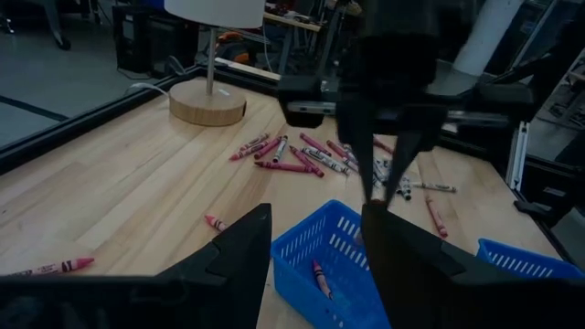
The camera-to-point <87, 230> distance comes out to 29.4 cm.
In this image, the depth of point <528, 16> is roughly 427.7 cm.
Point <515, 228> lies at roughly 47.5 cm from the camera.
